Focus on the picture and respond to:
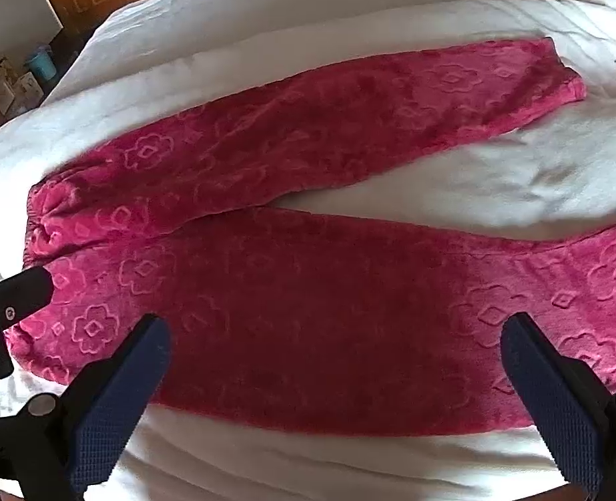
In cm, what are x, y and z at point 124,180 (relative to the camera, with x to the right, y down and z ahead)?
(-29.0, -10.5, 60.3)

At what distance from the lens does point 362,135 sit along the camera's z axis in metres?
0.536

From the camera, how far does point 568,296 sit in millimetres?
382

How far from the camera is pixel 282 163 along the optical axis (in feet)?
1.675

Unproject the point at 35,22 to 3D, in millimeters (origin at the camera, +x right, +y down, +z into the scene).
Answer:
(-2471, -1928, 2678)

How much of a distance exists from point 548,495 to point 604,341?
0.680 metres

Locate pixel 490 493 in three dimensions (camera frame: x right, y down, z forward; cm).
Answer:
(18.5, 26.2, 35.3)

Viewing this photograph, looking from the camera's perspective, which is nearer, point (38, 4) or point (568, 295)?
point (568, 295)

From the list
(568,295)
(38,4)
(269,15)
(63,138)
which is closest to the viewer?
(568,295)

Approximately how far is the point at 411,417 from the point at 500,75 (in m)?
0.494

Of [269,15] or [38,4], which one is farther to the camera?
[38,4]

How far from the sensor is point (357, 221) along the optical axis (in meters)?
0.470

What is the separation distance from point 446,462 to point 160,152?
0.572 metres

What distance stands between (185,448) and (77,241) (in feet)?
1.131

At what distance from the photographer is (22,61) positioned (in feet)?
8.422

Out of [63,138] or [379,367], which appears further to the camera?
[63,138]

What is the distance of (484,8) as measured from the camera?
24.54 inches

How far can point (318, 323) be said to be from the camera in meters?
0.435

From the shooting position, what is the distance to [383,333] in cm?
41.4

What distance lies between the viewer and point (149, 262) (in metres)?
0.524

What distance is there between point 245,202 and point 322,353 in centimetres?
20.2

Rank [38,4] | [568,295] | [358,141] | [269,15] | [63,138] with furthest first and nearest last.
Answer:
[38,4] > [269,15] > [63,138] > [358,141] > [568,295]

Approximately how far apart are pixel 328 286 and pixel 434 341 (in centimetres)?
12.8
